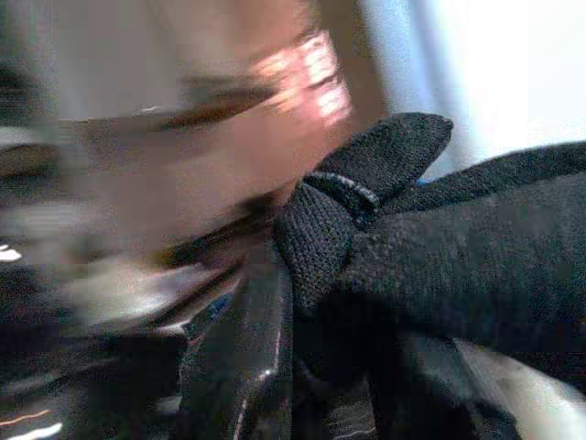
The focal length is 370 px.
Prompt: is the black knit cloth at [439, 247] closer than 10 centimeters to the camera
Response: yes

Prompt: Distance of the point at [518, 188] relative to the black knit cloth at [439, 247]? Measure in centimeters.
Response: 2.5 centimeters

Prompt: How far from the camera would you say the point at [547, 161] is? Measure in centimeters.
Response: 7.7 centimeters

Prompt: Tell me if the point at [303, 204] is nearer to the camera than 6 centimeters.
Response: no

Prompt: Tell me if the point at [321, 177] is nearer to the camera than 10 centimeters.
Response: yes

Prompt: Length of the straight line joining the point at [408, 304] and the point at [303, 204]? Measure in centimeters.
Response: 3.2 centimeters

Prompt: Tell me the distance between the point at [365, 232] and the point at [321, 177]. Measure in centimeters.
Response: 1.8 centimeters

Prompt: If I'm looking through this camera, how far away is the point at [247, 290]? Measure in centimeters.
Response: 7.0 centimeters

